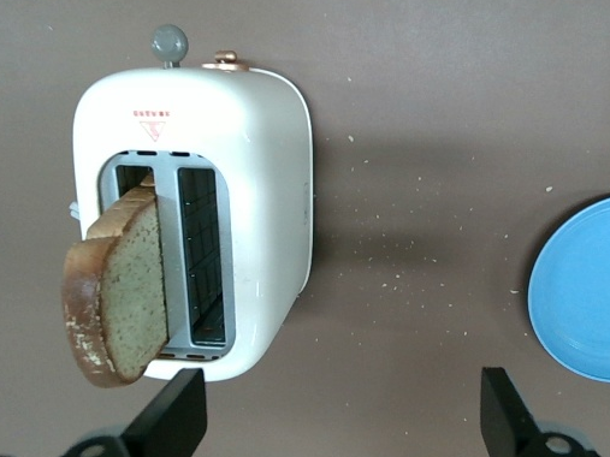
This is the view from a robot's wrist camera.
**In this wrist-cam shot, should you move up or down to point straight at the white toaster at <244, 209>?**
Up

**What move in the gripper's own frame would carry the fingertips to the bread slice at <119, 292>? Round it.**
Left by 14 cm / up by 0 cm / forward by 10 cm

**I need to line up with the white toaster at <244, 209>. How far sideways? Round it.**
Left by 7 cm

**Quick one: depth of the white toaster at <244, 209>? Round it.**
30 cm

